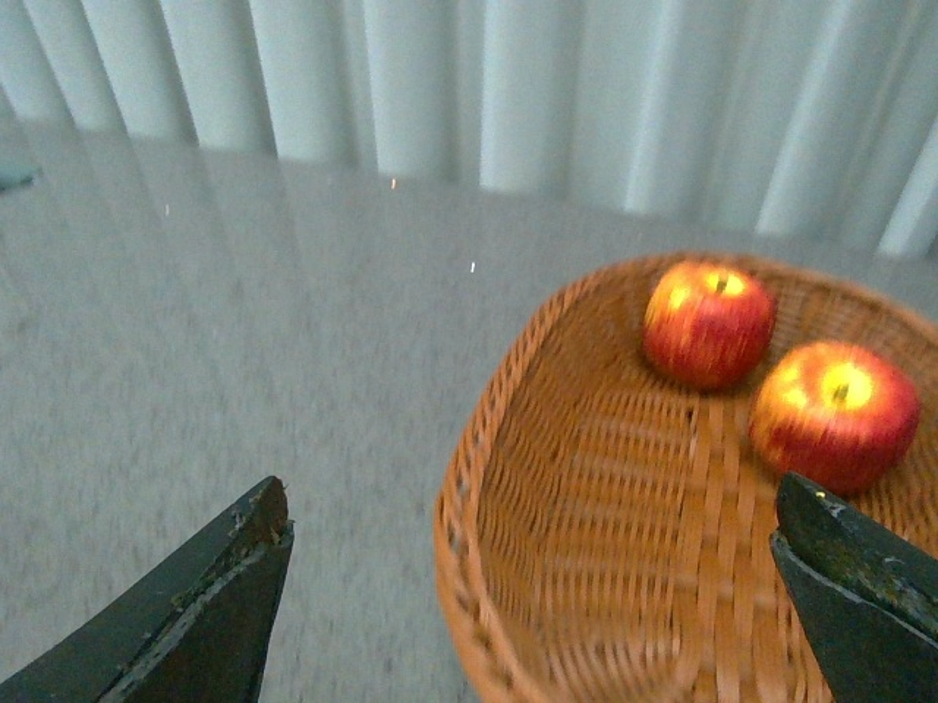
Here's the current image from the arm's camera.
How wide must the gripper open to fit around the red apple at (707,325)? 6.9 cm
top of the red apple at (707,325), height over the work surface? 8.3 cm
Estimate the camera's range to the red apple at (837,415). 26.1 cm
